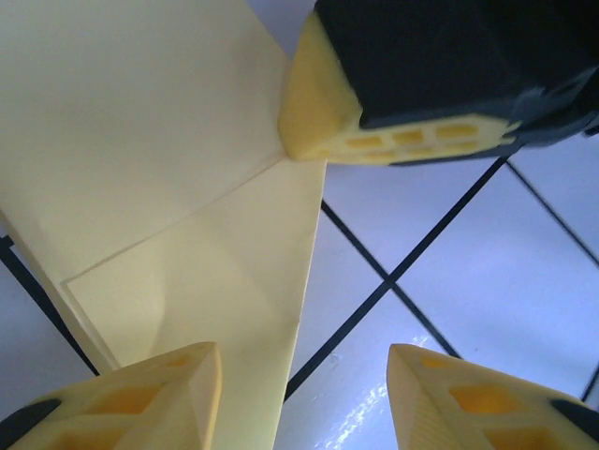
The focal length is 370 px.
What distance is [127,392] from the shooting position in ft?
0.233

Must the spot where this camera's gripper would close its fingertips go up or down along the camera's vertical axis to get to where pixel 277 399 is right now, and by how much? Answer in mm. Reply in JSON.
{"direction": "down", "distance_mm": 25}

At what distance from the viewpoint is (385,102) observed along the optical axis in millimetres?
85

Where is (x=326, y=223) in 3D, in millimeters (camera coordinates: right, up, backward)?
(12, 2, -155)

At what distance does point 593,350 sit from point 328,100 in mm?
180

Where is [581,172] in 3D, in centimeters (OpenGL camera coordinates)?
(16.3, 3.1, -21.0)

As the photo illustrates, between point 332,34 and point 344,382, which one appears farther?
point 344,382

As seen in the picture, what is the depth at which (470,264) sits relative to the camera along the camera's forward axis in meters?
0.170

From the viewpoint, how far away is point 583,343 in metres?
0.174

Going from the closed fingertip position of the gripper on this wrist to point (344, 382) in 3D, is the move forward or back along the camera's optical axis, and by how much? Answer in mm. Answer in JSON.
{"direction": "forward", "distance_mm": 44}

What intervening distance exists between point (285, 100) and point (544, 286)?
0.154m

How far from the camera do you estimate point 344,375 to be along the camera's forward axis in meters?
0.139

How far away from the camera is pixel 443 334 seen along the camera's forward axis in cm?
15.5

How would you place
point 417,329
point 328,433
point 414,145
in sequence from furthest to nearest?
point 417,329, point 328,433, point 414,145

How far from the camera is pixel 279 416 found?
127 millimetres

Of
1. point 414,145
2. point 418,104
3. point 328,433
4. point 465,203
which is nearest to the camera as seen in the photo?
point 418,104

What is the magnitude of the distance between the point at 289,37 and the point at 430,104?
0.399 feet

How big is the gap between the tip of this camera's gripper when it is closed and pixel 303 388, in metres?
0.046

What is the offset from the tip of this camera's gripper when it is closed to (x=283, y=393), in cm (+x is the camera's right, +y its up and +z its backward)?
(-0.7, -2.4, -3.5)

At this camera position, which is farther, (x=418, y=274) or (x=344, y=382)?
(x=418, y=274)

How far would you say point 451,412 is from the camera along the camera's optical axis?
0.061 metres

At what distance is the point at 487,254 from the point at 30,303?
0.184 m

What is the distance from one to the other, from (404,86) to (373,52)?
0.012 metres

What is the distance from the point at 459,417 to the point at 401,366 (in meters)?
0.023

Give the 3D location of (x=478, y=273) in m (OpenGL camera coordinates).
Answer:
(0.083, -0.021, -0.170)

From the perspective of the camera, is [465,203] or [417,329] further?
[465,203]

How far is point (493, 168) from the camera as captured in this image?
19.2cm
